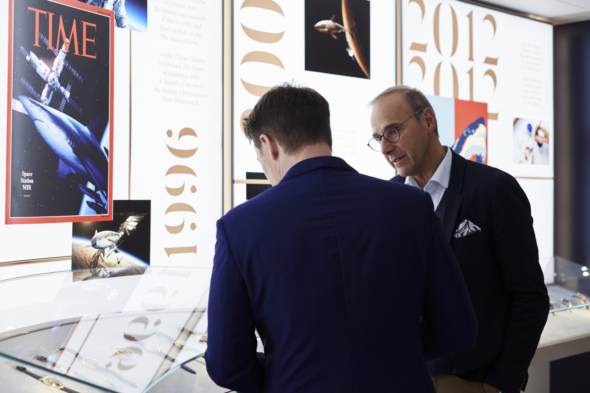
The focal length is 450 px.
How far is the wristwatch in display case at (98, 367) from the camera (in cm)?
103.0
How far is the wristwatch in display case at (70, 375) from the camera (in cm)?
97.9
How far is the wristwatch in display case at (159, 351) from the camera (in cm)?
115.6
